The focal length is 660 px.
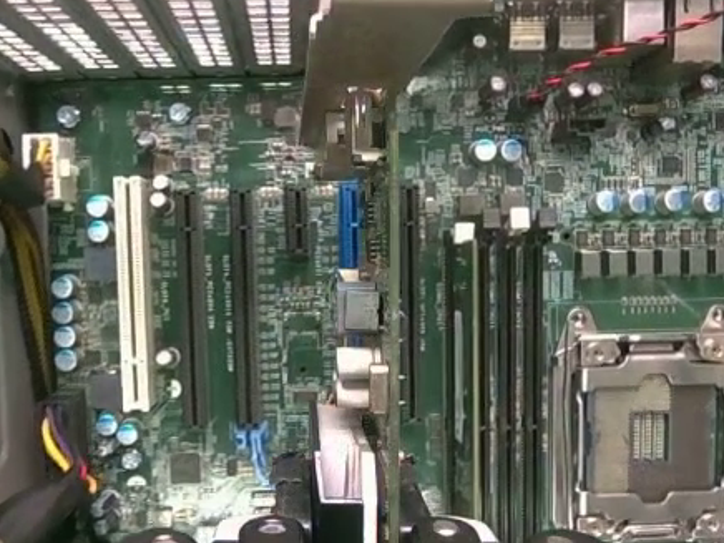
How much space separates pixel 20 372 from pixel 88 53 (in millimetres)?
115

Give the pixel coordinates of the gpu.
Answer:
(351, 215)

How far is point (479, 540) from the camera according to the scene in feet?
0.352

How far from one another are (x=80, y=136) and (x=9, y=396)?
0.321 feet

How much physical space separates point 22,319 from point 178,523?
0.098 meters

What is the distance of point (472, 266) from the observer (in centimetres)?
24.4

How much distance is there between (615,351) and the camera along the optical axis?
0.260m

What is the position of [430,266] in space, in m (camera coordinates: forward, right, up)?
(0.253, 0.026, 0.002)

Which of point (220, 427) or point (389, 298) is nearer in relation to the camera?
point (389, 298)

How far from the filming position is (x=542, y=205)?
0.842 ft

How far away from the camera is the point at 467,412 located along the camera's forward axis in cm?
25.4

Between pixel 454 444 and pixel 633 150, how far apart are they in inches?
5.20

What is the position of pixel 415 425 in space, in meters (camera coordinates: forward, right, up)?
(0.253, 0.020, -0.060)

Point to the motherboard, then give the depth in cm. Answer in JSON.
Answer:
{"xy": [210, 148], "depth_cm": 24.3}

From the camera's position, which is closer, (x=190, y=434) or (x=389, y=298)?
(x=389, y=298)

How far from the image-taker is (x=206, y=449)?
0.807 ft

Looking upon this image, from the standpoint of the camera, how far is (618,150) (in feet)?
0.850

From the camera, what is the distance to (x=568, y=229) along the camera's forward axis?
0.258 m

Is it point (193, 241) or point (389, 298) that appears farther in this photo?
point (193, 241)
